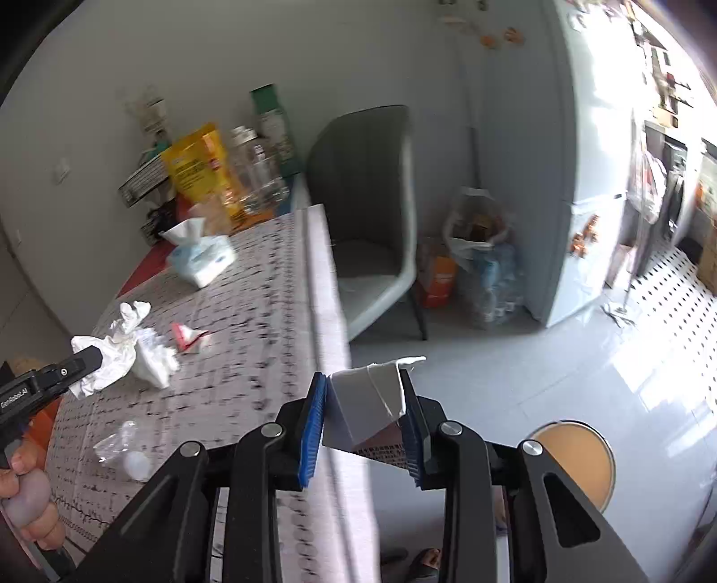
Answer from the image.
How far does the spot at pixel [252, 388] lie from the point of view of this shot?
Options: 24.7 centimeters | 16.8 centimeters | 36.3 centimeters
24.7 centimeters
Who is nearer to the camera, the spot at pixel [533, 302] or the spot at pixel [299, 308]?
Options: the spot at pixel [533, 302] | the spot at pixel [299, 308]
the spot at pixel [299, 308]
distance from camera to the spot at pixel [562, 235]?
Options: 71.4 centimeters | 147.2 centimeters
71.4 centimeters
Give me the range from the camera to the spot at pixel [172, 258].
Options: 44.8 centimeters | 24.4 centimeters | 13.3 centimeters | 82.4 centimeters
44.8 centimeters
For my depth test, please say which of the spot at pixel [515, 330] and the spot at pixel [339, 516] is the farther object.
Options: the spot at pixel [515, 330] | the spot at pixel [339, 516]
the spot at pixel [515, 330]
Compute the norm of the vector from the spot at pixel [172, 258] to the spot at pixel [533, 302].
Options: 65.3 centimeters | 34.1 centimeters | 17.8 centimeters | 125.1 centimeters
125.1 centimeters
